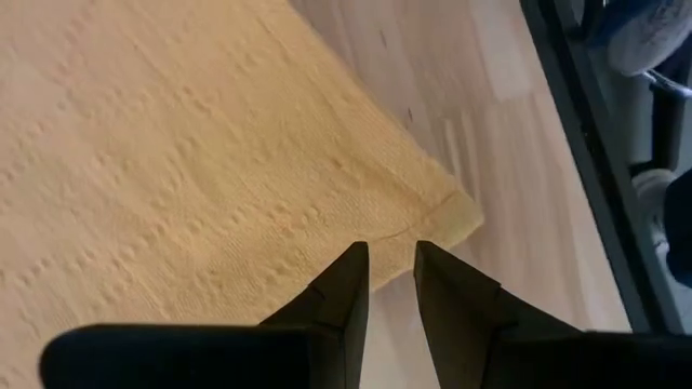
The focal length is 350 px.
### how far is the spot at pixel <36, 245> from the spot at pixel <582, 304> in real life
237 mm

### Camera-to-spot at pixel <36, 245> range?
153 mm

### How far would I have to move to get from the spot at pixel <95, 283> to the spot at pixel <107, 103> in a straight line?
80 mm

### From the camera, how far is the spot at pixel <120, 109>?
155 mm

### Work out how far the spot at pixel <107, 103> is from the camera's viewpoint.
156 mm

